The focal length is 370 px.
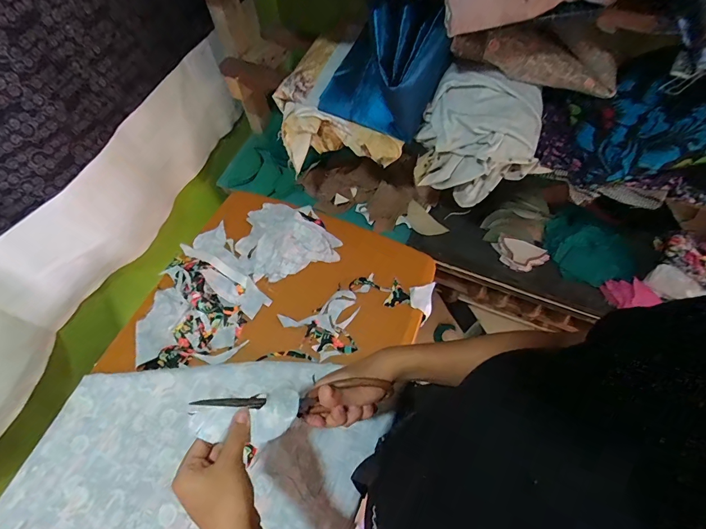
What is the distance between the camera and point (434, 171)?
665 millimetres

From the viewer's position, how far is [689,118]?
1.721ft

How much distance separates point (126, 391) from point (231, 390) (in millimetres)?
175

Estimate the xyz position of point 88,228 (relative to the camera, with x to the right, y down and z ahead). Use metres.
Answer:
(-0.518, -0.071, 0.726)

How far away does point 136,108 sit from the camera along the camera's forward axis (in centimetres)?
72.7

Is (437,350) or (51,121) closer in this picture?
(437,350)

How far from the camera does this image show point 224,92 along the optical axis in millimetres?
946

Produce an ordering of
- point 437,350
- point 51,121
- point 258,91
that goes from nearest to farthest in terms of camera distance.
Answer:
point 437,350, point 51,121, point 258,91

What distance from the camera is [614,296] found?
77.7 cm

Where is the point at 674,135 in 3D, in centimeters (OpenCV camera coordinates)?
(45.7, -18.4, 52.7)

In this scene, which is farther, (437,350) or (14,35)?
(14,35)

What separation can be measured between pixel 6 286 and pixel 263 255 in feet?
1.421

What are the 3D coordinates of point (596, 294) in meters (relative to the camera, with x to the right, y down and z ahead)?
(0.519, 0.064, 0.790)

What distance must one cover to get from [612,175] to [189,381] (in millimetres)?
728

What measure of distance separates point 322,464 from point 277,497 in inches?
2.96

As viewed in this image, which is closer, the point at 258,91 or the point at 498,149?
the point at 498,149

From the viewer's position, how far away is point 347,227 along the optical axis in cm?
75.7

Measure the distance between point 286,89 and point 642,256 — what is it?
81.5 centimetres

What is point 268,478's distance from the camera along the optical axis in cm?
54.1

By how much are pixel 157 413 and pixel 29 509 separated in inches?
8.13

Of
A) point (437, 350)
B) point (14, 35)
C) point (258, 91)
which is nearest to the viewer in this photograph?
point (437, 350)

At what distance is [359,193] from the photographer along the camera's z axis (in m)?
0.919

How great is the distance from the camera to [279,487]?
21.09 inches
